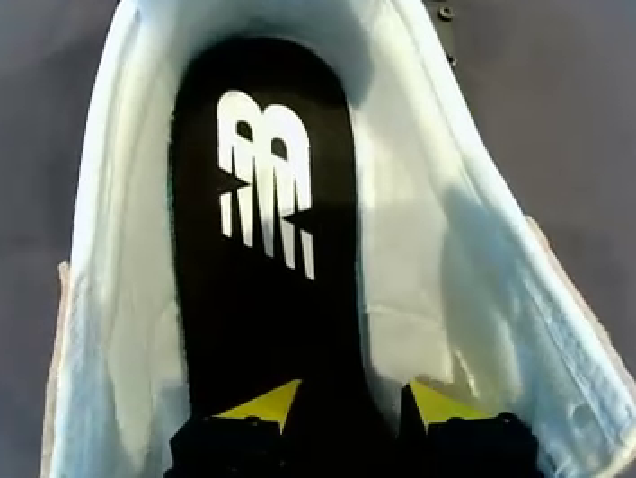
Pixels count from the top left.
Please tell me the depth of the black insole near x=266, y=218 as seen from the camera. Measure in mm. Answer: Depth: 112 mm.
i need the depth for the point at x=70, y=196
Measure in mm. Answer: 159 mm or so.
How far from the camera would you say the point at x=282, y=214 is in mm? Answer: Maybe 112 mm.
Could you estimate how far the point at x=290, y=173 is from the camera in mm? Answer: That's 111 mm.
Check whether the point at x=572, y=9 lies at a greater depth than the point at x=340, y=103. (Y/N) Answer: Y
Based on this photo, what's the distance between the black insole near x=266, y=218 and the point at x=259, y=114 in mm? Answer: Approximately 32 mm.
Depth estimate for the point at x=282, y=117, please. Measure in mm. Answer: 110 mm or so.
